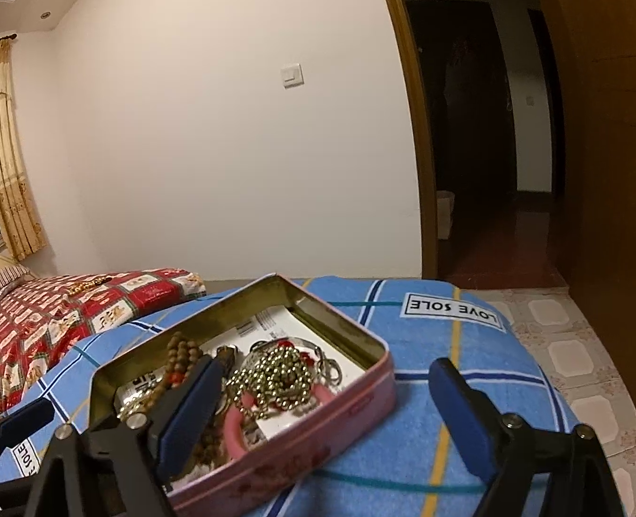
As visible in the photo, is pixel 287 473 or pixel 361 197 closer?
pixel 287 473

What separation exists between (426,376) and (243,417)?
127 millimetres

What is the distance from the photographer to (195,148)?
4.095 feet

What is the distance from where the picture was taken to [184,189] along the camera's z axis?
4.459 ft

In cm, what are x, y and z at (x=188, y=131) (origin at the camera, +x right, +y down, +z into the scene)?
(-63.0, -62.8, 121.6)

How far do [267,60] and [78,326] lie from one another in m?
1.15

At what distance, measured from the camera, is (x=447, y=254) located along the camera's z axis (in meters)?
1.66

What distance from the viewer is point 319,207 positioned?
123.7 cm

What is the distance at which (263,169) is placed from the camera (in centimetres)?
122.0

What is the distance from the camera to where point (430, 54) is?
191.7 centimetres

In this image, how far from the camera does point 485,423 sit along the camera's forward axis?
0.203ft

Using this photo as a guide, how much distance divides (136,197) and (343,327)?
1748mm

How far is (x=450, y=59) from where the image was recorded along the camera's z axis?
74.44 inches

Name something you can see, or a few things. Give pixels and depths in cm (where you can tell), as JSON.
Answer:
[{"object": "brown bead string", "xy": [182, 352]}, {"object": "red patterned cover", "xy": [48, 319]}, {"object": "gold ball chain", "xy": [279, 371]}, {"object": "wooden door", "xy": [623, 149]}, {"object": "pink tin box", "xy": [331, 426], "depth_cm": 12.7}, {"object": "pink bangle", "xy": [237, 428]}]

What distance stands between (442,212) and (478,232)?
1.454 feet

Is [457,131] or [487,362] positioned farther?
[457,131]

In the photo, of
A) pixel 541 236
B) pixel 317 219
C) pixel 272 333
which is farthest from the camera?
pixel 541 236

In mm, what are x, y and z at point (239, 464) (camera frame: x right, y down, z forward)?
(-36, 92, 103)
